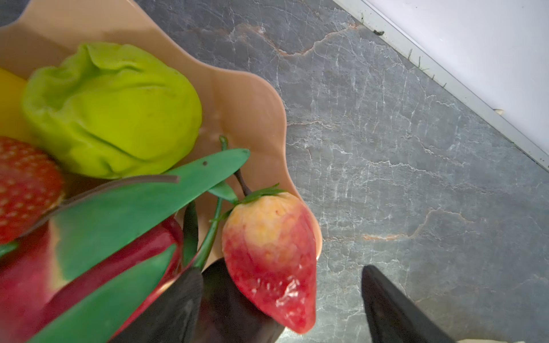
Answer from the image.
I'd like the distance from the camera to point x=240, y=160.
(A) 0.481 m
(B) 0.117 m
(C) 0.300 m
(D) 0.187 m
B
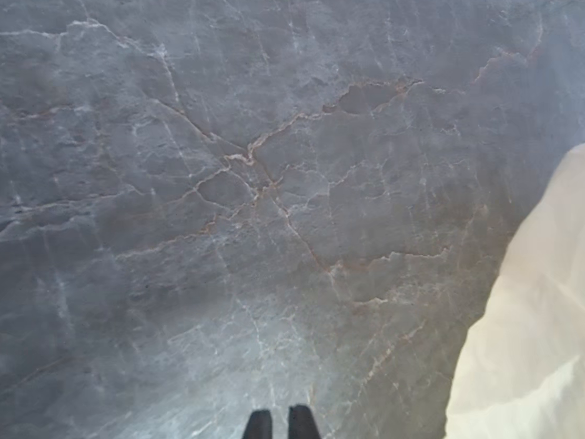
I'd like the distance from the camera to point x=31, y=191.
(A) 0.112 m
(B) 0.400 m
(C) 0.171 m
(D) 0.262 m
A
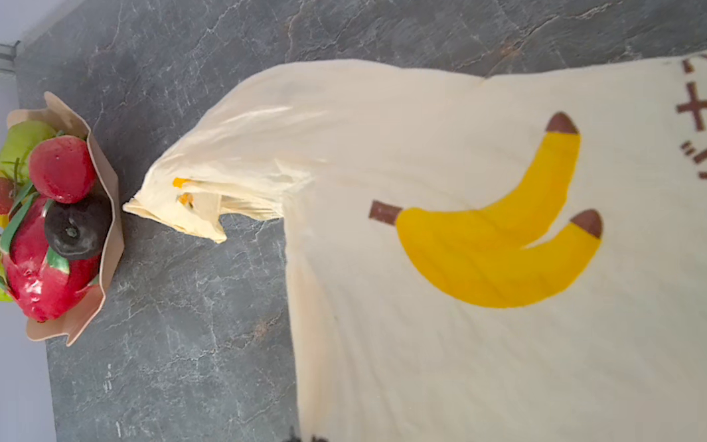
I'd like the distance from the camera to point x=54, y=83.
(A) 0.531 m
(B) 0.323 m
A
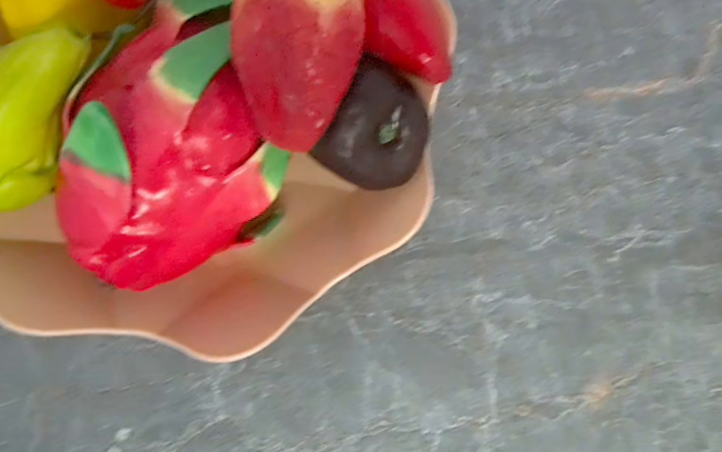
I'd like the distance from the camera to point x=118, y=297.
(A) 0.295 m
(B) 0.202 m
A
